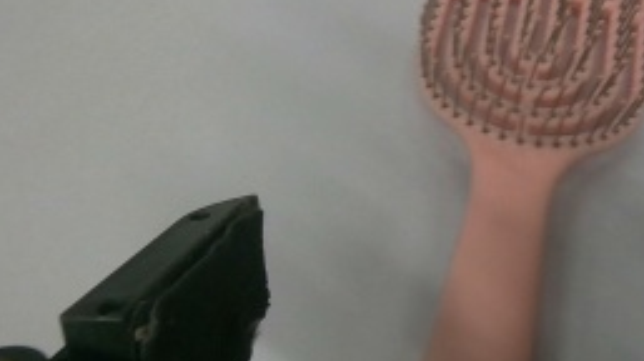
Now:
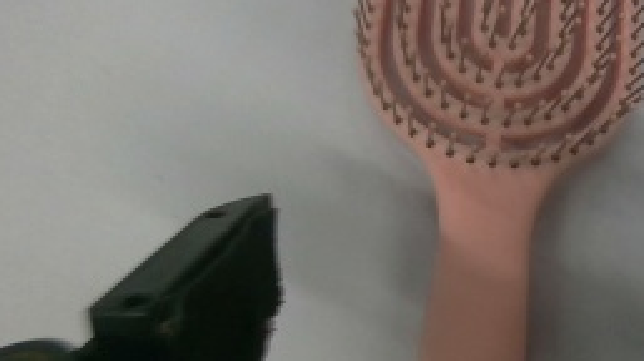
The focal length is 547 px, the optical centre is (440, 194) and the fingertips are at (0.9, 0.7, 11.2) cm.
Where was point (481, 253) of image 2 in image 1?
[504, 207]
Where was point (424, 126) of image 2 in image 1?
[465, 111]
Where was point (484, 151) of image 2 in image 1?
[514, 131]
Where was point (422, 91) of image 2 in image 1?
[466, 86]
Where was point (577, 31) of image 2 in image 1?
[597, 56]
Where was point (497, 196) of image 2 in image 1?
[523, 166]
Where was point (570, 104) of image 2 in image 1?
[588, 106]
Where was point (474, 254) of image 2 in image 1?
[499, 206]
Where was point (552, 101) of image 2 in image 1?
[573, 103]
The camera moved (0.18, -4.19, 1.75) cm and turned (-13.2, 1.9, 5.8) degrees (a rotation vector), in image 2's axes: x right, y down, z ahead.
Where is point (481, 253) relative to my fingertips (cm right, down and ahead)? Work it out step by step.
In image 1: (504, 207)
Lens distortion: small
Corrected for the turn = (504, 207) rotated by (13.2, -1.9, -5.8) degrees = (481, 74)
Disparity in y = 74 - 253 = -179 px
Pixels from centre = 74 - 194 = -120 px
Depth = (focal length × move down - pixels from centre × move ahead) / disparity = (547 × (-4.19) - (-120) × 1.75) / (-179) = (-2291.93 - (-210)) / (-179) = -2081.93 / (-179) = 11.6 cm
Right of the camera = (x - centre x) × depth / focal length = (481 - 440) × 11.6 / 547 = 0.9 cm
Down from the camera = (y - centre y) × depth / focal length = (253 - 194) × 11.6 / 547 = 1.3 cm
Offset = (right, down, depth) - fingertips = (0.9, 1.3, 11.6) - (0.9, 0.7, 11.2) = (0.0, 0.6, 0.4) cm
Is that point where the fingertips would close? yes
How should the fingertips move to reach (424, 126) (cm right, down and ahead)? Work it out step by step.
In image 1: (465, 111)
Lens distortion: small
Corrected for the turn = (465, 111) rotated by (13.2, -1.9, -5.8) degrees = (432, -26)
Disparity in y = -26 - 126 = -152 px
Pixels from centre = -26 - 194 = -220 px
Depth = (focal length × move down - pixels from centre × move ahead) / disparity = (547 × (-4.19) - (-220) × 1.75) / (-152) = (-2291.93 - (-385)) / (-152) = -1906.93 / (-152) = 12.5 cm
Right of the camera = (x - centre x) × depth / focal length = (424 - 440) × 12.5 / 547 = -0.4 cm
Down from the camera = (y - centre y) × depth / focal length = (126 - 194) × 12.5 / 547 = -1.6 cm
Offset = (right, down, depth) - fingertips = (-0.4, -1.6, 12.5) - (0.9, 0.7, 11.2) = (-1.3, -2.3, 1.3) cm
Is that point where the fingertips would close? no
